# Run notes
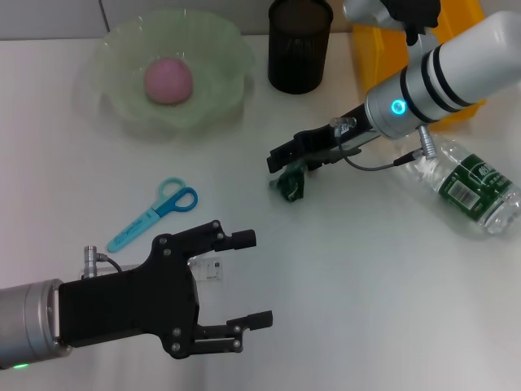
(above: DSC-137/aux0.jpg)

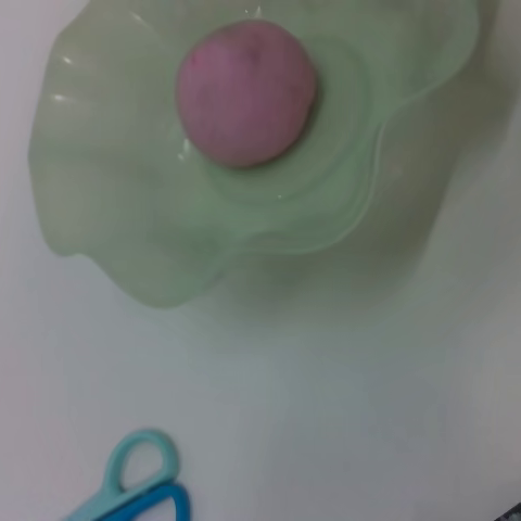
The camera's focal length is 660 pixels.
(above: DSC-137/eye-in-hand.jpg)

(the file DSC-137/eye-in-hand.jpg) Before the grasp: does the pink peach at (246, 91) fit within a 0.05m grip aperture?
No.
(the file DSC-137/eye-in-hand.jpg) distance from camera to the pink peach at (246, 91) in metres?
0.275m.
